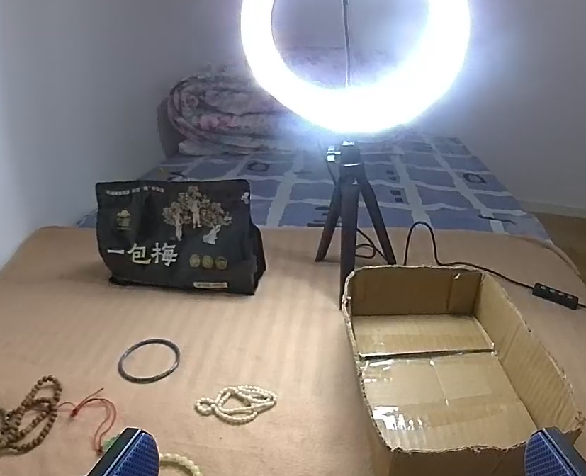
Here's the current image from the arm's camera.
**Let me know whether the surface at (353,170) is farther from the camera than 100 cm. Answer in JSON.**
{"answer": false}

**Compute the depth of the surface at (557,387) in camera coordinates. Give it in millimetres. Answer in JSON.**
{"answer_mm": 308}

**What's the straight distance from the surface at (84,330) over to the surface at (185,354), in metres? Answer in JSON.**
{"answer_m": 0.154}

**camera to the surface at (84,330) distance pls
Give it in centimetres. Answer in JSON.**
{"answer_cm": 50.1}

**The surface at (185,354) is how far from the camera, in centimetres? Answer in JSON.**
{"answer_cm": 45.7}

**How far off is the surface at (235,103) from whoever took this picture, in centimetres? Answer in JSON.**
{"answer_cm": 127.1}

